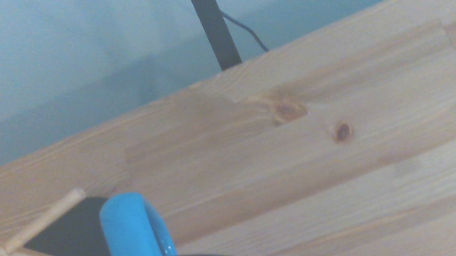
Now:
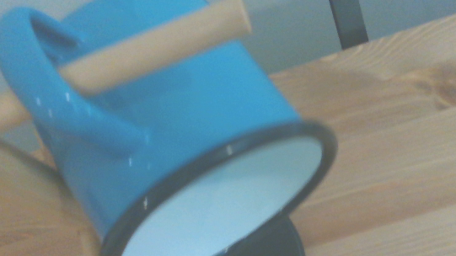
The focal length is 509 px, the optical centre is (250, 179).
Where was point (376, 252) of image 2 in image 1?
[220, 248]
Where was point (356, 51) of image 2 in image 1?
[215, 79]
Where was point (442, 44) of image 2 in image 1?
[281, 69]
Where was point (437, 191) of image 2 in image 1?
[269, 195]
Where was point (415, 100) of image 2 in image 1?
[258, 119]
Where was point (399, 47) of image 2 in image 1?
[247, 74]
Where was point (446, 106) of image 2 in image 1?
[280, 122]
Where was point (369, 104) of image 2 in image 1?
[222, 125]
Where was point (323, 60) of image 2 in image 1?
[189, 89]
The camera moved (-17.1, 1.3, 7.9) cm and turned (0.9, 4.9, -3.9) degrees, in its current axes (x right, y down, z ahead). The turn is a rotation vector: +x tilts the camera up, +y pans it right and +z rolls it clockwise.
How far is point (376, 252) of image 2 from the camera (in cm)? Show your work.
Same point in image 1: (220, 248)
Lens distortion: small
With the camera's turn undone = (220, 248) rotated by (-0.9, -4.9, 3.9) degrees = (171, 253)
Parallax in x = 171 - 376 = -205 px
Pixels from centre = 171 - 250 = -79 px
Depth = (focal length × move right - pixels from centre × move ahead) / parallax = (509 × (-17.1) - (-79) × 7.9) / (-205) = (-8703.9 - (-624.1)) / (-205) = -8079.8 / (-205) = 39.4 cm
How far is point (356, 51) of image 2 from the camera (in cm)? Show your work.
Same point in image 1: (215, 79)
Lens distortion: small
With the camera's turn undone = (215, 79) rotated by (-0.9, -4.9, 3.9) degrees = (178, 83)
Parallax in x = 178 - 356 = -178 px
Pixels from centre = 178 - 250 = -72 px
Depth = (focal length × move right - pixels from centre × move ahead) / parallax = (509 × (-17.1) - (-72) × 7.9) / (-178) = (-8703.9 - (-568.8)) / (-178) = -8135.1 / (-178) = 45.7 cm
